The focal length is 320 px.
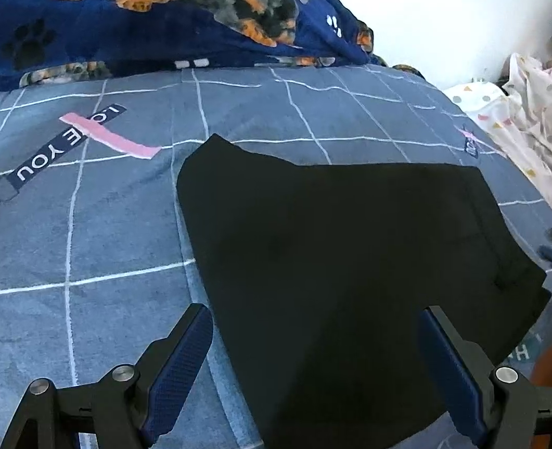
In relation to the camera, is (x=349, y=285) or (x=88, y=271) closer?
(x=88, y=271)

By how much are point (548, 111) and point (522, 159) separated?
0.904 ft

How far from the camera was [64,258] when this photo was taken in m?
0.187

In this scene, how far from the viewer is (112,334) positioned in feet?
0.550

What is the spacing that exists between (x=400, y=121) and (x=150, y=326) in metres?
0.439

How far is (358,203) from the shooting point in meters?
0.278

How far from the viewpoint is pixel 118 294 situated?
0.185 meters

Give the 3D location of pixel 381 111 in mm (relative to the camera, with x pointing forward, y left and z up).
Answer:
(451, -158, 174)

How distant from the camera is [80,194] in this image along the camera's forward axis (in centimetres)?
22.4

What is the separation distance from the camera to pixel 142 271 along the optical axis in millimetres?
200

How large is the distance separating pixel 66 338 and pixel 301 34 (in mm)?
491

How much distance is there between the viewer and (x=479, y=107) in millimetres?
781

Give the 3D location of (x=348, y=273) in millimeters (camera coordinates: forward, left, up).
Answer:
(229, -53, -36)

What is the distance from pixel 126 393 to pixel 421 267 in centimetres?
24.1

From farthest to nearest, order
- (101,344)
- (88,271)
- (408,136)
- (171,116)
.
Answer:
(408,136) > (171,116) > (88,271) > (101,344)

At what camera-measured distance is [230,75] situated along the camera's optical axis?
0.398 metres

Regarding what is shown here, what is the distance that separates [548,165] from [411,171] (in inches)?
30.98

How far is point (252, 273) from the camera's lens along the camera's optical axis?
0.710ft

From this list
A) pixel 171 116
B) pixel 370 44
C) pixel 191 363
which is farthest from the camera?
pixel 370 44

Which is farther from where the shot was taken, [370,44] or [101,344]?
[370,44]

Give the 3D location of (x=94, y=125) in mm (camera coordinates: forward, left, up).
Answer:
(275, 186, 97)

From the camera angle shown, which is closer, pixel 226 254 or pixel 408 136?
pixel 226 254

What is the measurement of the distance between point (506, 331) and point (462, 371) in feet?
0.761
